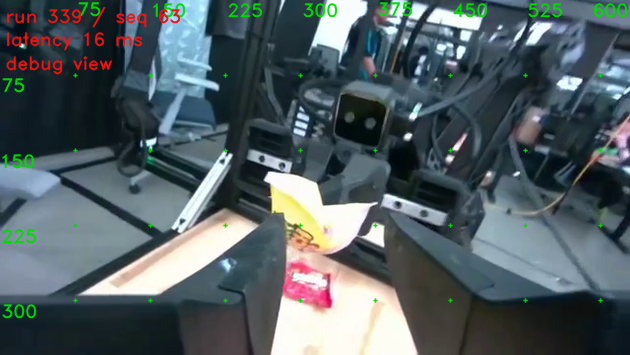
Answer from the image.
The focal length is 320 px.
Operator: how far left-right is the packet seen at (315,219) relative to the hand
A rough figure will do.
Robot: left: 10 mm
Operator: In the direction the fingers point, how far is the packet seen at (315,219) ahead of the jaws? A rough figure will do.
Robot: 55 mm
